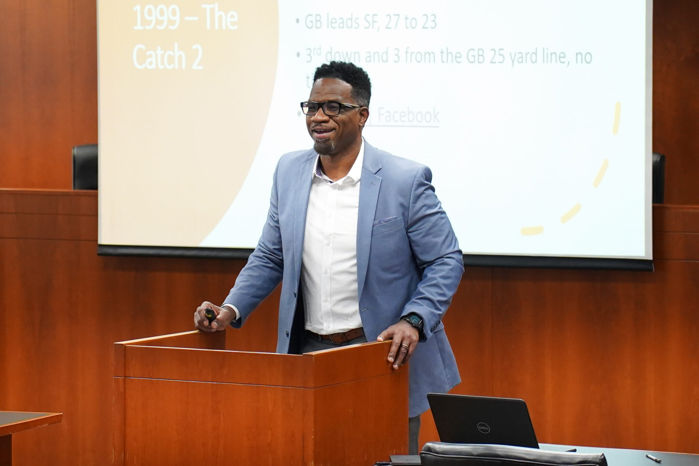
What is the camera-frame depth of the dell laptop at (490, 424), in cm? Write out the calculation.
Opposite edges: (433, 417), (531, 423)
Actual size across the view ≈ 26.2 cm
Apparent size = √((531 − 433)² + (423 − 417)²) = 98 px
Focal length ≈ 3220 px
Distance from the camera = focal length × actual size ÷ apparent size = 3220 × 26.2 ÷ 98 = 860.9 cm
